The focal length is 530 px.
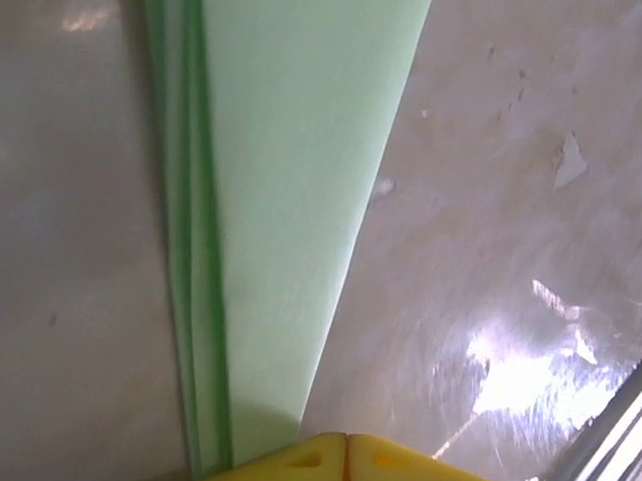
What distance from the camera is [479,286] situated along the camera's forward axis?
0.368 ft

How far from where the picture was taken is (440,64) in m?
0.090

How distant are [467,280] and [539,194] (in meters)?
0.029

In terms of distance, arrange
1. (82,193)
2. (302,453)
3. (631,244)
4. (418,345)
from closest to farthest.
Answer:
(82,193) → (302,453) → (418,345) → (631,244)

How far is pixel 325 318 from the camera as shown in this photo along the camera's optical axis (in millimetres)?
86

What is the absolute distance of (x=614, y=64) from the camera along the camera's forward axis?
0.128m

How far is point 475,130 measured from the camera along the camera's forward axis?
9.9 centimetres

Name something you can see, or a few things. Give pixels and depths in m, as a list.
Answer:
- plane (291, 142): 0.074 m

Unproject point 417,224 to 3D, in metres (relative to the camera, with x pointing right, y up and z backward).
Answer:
(0.018, 0.003, -0.095)

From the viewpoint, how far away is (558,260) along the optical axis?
0.435 feet

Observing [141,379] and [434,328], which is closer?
[141,379]

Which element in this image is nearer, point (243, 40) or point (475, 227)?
point (243, 40)

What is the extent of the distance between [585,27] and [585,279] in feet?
0.221

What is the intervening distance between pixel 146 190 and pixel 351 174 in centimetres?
3.2

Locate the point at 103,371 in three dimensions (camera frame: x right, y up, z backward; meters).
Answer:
(-0.027, -0.016, -0.065)

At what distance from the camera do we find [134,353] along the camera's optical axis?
6.7cm

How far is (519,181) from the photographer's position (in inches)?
4.45

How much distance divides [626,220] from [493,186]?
74 mm
